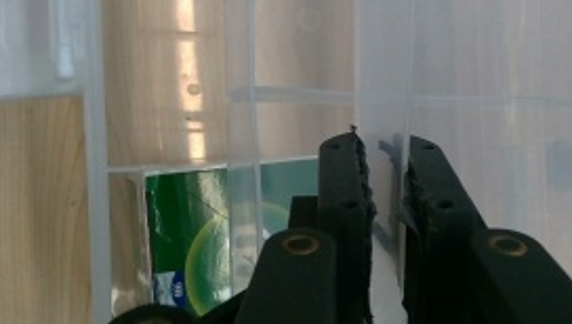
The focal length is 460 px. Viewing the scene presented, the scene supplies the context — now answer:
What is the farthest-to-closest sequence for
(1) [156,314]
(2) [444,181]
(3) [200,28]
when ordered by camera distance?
(3) [200,28]
(2) [444,181]
(1) [156,314]

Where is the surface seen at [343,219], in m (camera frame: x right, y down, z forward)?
(0.010, 0.010, 0.081)

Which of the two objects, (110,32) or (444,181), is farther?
(110,32)

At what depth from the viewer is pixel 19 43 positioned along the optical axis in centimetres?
16.9

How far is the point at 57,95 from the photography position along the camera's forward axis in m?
0.156

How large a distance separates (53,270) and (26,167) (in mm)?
51

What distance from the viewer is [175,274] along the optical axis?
0.176 metres

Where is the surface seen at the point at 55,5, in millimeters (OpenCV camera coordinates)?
(-69, -48, 145)

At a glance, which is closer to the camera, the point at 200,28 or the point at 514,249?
the point at 514,249

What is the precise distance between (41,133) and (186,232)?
104 millimetres

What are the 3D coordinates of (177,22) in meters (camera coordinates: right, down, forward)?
(-0.059, -0.077, 0.256)

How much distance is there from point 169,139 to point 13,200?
0.075 meters

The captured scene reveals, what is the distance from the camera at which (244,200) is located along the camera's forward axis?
0.182m

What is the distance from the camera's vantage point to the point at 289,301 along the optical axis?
0.063m

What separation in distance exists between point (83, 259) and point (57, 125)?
6.7 cm

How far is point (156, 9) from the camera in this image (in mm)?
251

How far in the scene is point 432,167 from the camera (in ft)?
0.303

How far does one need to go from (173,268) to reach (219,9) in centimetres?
15.5

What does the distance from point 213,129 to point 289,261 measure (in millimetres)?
200

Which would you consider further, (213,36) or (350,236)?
(213,36)

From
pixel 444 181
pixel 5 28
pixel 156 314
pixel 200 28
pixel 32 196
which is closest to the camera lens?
pixel 156 314

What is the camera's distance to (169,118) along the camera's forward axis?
0.254m

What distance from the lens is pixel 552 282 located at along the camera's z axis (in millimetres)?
61
